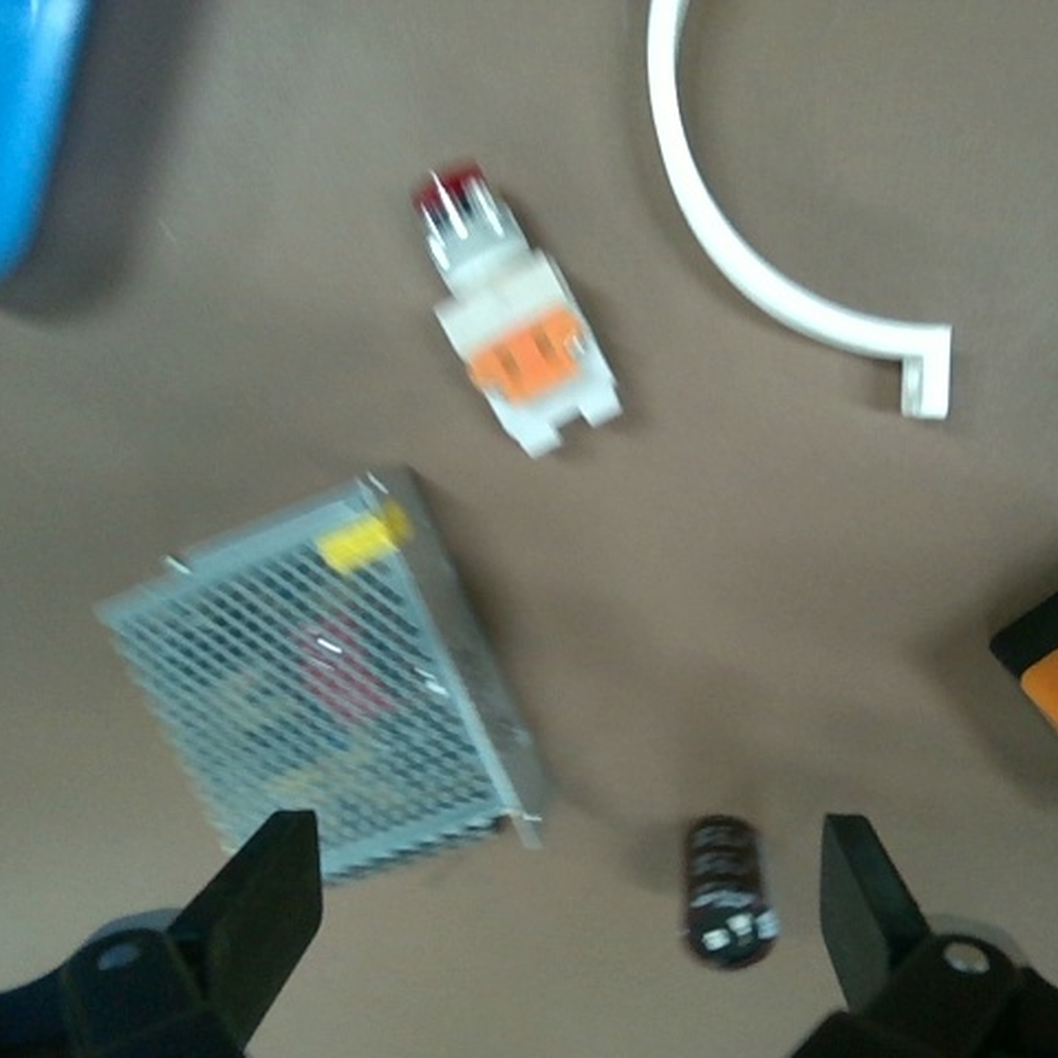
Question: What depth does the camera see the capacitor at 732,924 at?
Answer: around 0.257 meters

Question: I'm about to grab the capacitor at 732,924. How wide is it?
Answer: around 0.024 meters

